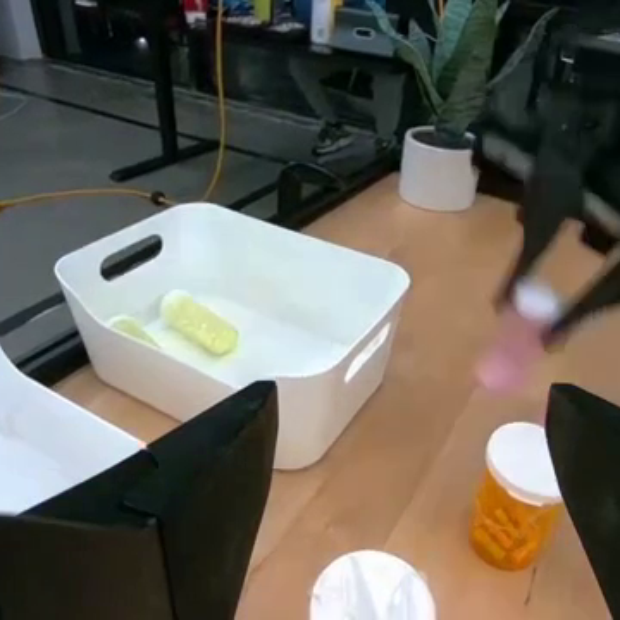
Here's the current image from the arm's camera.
- If the orange bottle at x=520, y=507 were pushed to the right in the image, would it end up nearer the photo's centre? Format: JSON
- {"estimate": "no"}
- For someone standing behind the camera and looking the same way, is the pinkish bottle at x=533, y=310 to their right or left? Format: JSON
- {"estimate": "right"}
- Would a sideways shift to the camera's left take the gripper away from or toward the pinkish bottle at x=533, y=310? Format: JSON
- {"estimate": "away from"}
- From the camera's view, to which side is the gripper displaced from the orange bottle at x=520, y=507, left or right? Format: JSON
- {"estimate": "left"}
